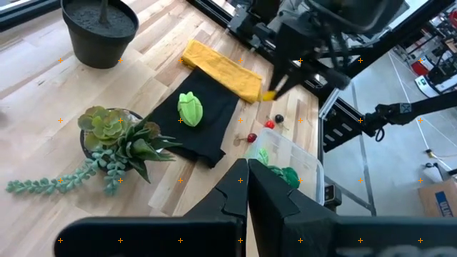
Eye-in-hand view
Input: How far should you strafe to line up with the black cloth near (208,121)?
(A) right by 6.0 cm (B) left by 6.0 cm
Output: B
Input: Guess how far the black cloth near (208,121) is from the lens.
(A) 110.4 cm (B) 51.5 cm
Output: B
